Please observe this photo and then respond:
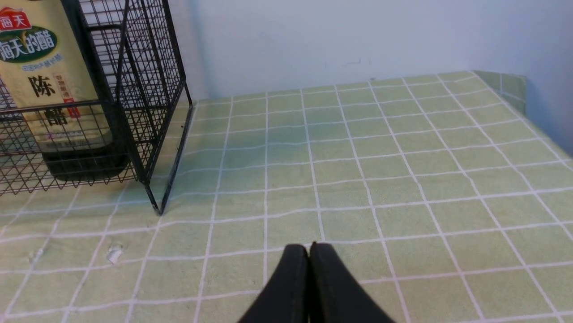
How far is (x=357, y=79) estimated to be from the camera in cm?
58.6

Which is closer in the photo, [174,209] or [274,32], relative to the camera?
[174,209]

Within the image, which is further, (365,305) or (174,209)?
(174,209)

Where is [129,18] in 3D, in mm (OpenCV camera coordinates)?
(-178, -161, 439)

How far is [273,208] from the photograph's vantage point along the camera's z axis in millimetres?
373

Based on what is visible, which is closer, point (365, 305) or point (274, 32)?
point (365, 305)

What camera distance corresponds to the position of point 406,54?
570 millimetres

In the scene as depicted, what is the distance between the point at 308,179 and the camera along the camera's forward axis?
40.6 centimetres

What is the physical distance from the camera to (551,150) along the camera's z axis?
40.9 centimetres

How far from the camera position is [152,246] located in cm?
34.6

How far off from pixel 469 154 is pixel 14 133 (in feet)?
1.797

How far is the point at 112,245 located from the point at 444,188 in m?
0.300

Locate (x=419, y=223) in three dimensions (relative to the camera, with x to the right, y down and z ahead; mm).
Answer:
(104, 46, 341)

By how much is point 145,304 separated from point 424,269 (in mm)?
206

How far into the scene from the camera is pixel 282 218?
0.360 metres

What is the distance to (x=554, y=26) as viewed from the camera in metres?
0.558

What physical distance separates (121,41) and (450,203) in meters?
0.315
